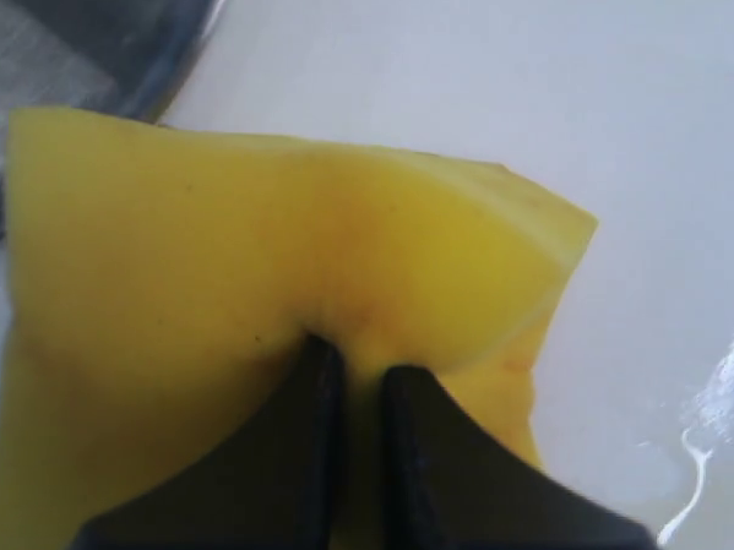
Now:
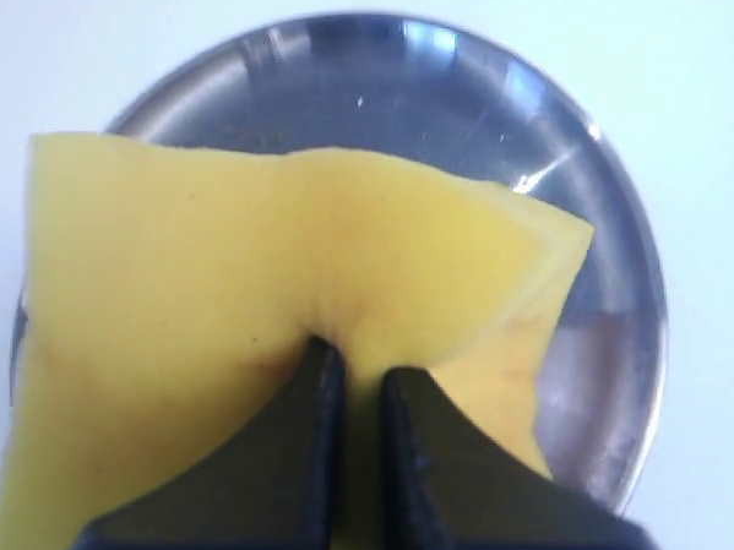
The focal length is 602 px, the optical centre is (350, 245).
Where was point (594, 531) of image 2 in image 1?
on the gripper
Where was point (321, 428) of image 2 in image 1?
on the gripper
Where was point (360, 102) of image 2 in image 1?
out of view
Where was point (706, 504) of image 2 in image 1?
out of view
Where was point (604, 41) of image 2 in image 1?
out of view
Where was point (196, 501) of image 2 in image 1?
on the gripper
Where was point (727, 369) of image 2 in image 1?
out of view
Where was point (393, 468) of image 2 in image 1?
on the gripper
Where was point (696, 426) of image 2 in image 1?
out of view
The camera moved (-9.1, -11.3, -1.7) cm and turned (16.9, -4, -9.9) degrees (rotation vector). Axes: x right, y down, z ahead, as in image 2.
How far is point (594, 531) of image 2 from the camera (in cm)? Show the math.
In image 1: it moves with the camera, so can't triangulate
Depth by eye ≈ 5.5 cm
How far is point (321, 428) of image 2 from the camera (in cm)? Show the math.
In image 1: it moves with the camera, so can't triangulate
Depth by eye ≈ 8.1 cm
